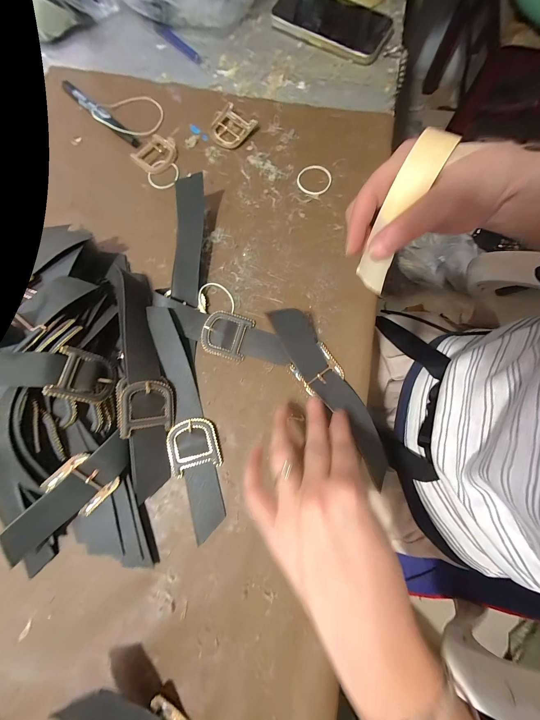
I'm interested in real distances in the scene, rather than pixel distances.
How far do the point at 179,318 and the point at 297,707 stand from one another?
360mm

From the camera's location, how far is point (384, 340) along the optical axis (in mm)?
432

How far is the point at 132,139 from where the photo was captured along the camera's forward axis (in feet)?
1.081

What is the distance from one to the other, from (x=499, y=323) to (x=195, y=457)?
63.8 centimetres

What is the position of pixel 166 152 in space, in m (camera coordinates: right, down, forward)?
(-0.129, -0.259, 0.327)

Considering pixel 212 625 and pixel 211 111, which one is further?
pixel 211 111

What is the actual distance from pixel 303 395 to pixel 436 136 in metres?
0.232

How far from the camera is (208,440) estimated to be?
0.259 meters

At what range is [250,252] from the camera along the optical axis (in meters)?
0.300

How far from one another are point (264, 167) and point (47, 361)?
31.5 centimetres

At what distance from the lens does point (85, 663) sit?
0.224 metres

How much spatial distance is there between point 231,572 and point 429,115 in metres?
1.806

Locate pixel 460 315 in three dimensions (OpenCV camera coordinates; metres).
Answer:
(0.731, -0.169, 1.002)

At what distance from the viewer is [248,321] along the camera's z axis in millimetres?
282

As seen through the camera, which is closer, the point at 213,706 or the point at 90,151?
the point at 213,706

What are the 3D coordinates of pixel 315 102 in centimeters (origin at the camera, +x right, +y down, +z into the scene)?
(6.0, -33.9, 34.4)

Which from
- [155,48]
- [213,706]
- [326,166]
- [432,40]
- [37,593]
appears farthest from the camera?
[432,40]

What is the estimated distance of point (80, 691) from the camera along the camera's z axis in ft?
0.715

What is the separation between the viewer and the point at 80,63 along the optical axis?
1.215 feet

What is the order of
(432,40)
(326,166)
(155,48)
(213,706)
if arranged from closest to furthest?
(213,706) < (326,166) < (155,48) < (432,40)

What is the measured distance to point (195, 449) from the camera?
0.257 metres

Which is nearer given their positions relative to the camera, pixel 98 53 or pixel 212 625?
pixel 212 625

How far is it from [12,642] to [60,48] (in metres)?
0.710
